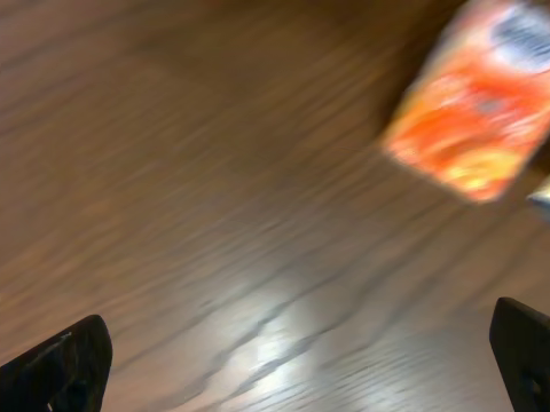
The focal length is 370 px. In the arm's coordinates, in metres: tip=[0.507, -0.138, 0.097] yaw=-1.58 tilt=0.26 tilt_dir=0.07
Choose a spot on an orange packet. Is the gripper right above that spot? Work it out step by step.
Orange packet: pixel (512, 64)
Where the gripper would land: (296, 238)
Error right in the picture ≈ 0.088 m
Error up in the picture ≈ 0.082 m
Picture right, in the arm's axes = (cos(yaw), sin(yaw)) = (cos(-1.58), sin(-1.58)) = (-0.009, -1.000)
Picture up, in the arm's axes = (-sin(yaw), cos(yaw)) = (1.000, -0.009)
Move = error right × picture right + error up × picture up = 0.088 × (-0.009, -1.000) + 0.082 × (1.000, -0.009) = (0.081, -0.089) m
New position = tip + move = (0.507, -0.138) + (0.081, -0.089) = (0.588, -0.227) m
Distance to move = √(0.081² + (-0.089)²) = 0.120 m
Lined up (within 0.02 m)? 0.120 ≥ 0.02, so no
